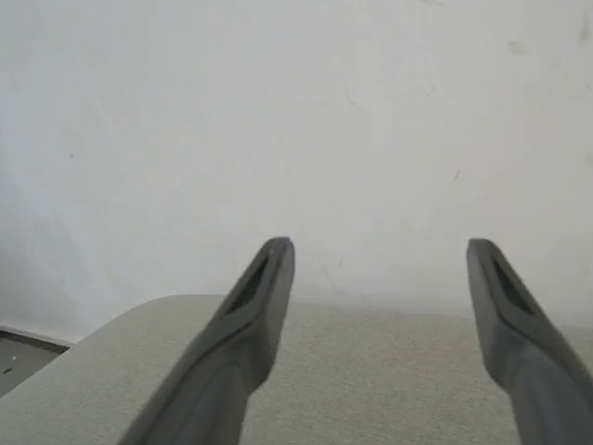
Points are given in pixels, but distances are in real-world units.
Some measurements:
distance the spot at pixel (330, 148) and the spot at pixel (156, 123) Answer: About 333 mm
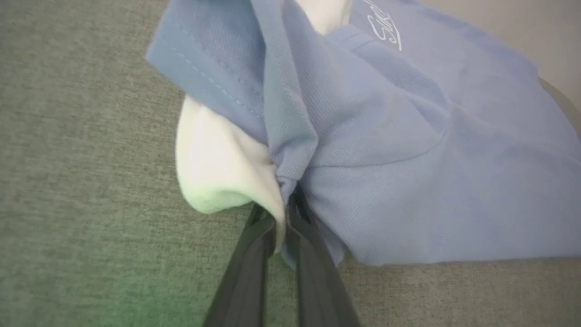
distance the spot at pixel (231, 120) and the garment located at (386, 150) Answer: About 67 mm
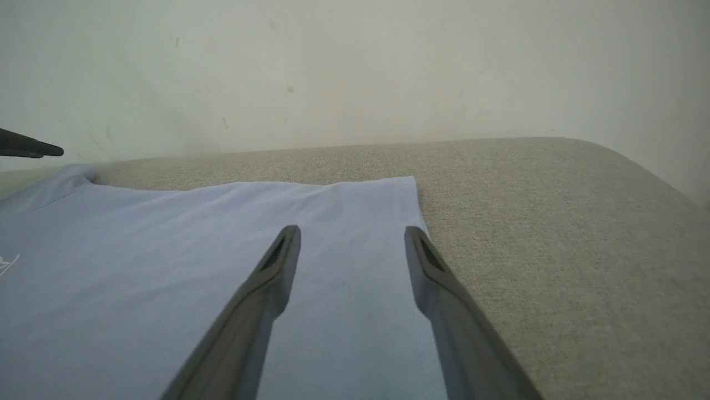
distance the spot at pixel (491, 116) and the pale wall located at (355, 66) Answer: About 243 mm
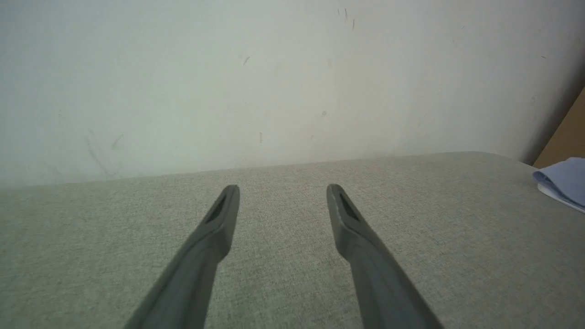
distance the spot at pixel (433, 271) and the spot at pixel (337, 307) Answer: About 81 mm
